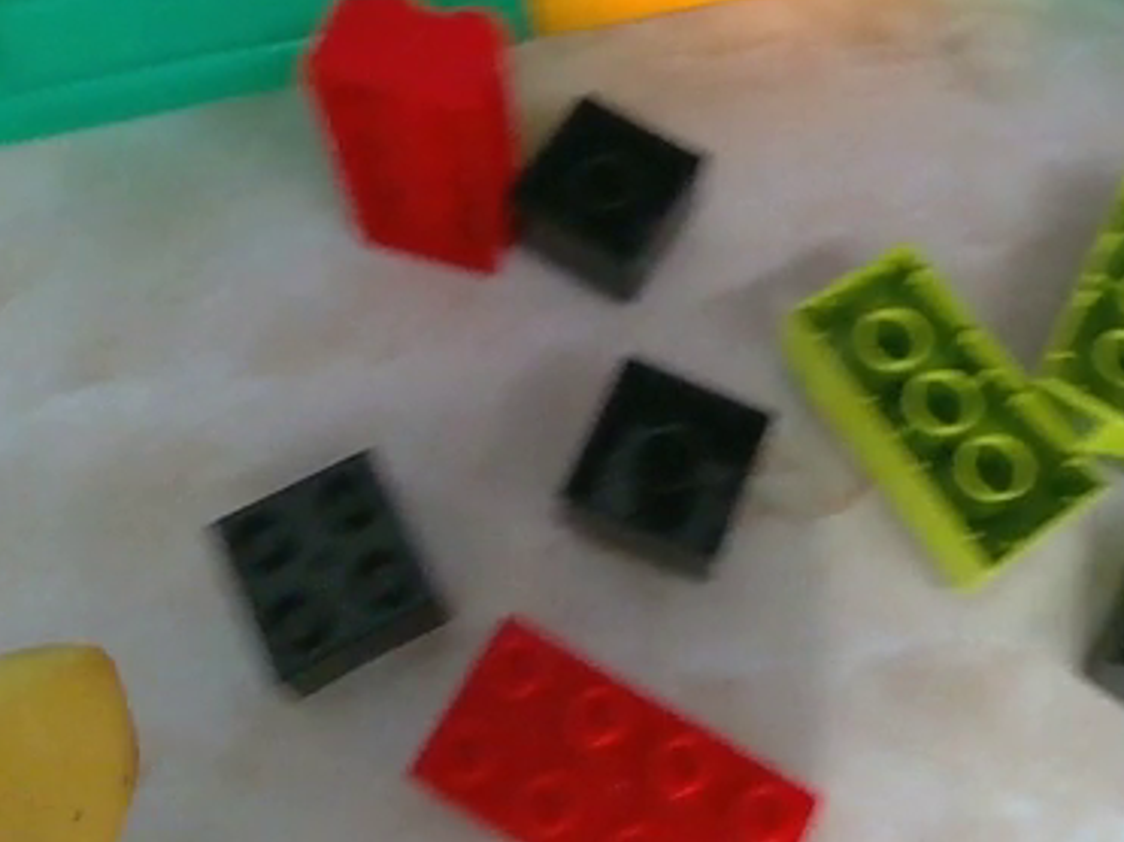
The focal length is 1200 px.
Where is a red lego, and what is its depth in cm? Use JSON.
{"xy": [546, 749], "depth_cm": 19.8}
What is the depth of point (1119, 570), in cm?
24.3
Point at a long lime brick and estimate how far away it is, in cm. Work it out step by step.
Location: (971, 455)
Edge pixels: (839, 283), (1037, 540)
Size in the image = sqrt((1037 - 839)^2 + (540 - 283)^2) = 324 px
Actual size: about 6.4 cm
Depth = focal length * actual size / size in the image = 1200 * 6.4 / 324 = 23.7 cm
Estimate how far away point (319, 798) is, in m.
0.21
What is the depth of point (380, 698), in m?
0.22
